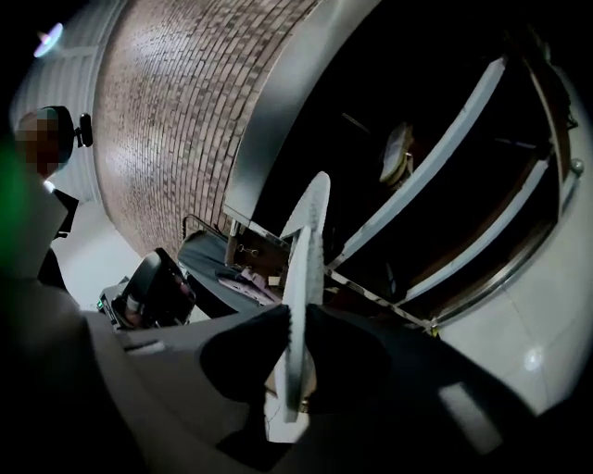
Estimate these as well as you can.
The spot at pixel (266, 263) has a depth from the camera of 0.44 m.
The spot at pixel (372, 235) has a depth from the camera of 0.27 m.
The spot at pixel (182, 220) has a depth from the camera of 0.75 m.
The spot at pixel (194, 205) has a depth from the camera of 0.93 m.
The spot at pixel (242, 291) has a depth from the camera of 0.61 m.
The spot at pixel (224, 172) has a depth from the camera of 0.74 m.
